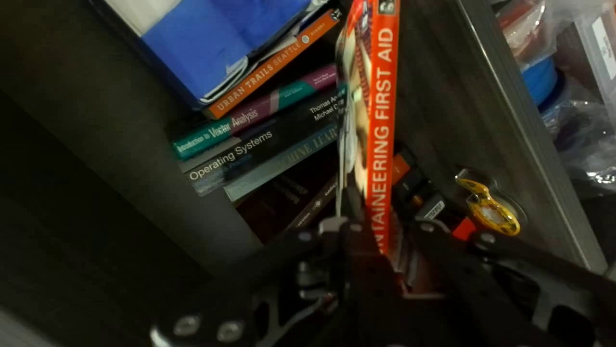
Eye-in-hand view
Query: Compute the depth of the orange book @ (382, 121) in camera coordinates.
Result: 0.134 metres
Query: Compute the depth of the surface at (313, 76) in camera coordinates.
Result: 0.417 metres
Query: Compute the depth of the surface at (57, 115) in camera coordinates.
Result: 0.458 metres
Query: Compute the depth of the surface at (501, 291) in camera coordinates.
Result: 0.089 metres
